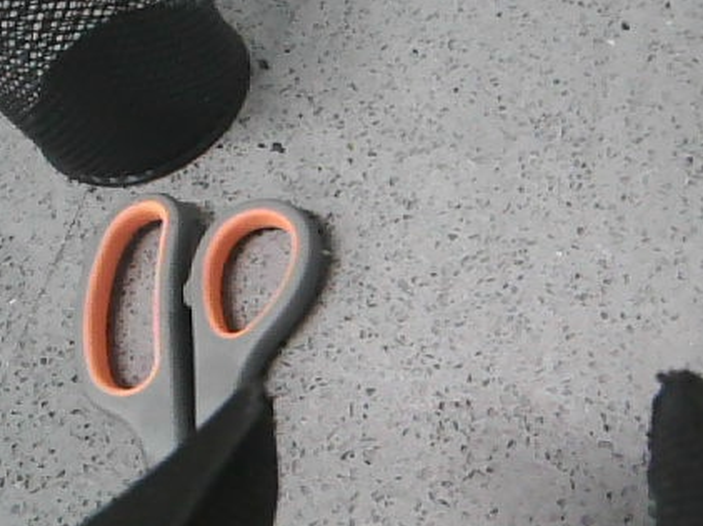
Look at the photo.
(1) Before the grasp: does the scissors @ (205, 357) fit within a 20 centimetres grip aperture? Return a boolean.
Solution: True
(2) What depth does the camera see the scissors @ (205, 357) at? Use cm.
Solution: 24.0
